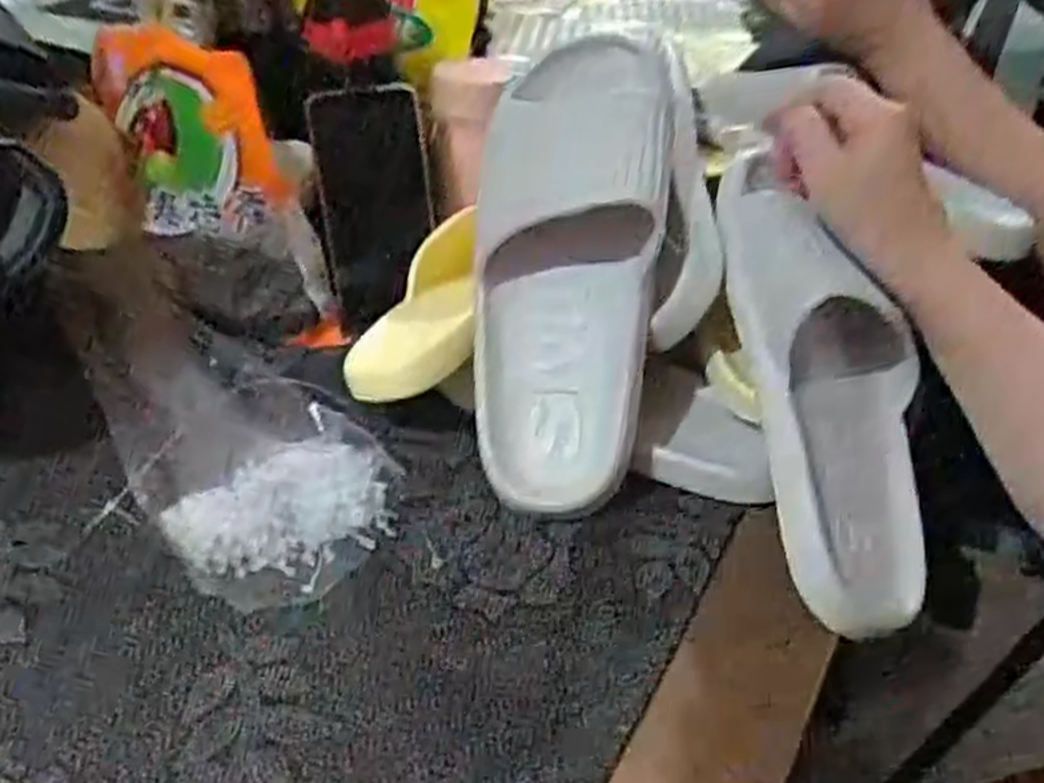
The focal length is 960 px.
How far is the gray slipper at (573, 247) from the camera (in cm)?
53.9
